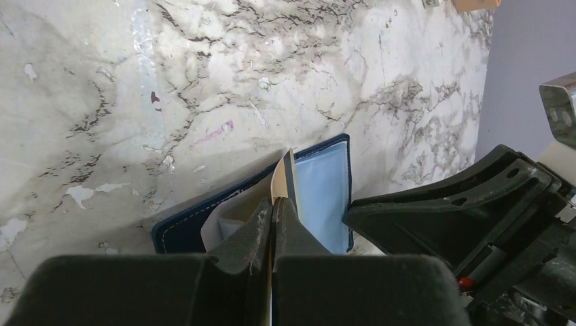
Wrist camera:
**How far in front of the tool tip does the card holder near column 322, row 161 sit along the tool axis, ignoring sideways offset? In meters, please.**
0.053

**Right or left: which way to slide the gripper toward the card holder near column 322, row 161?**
right

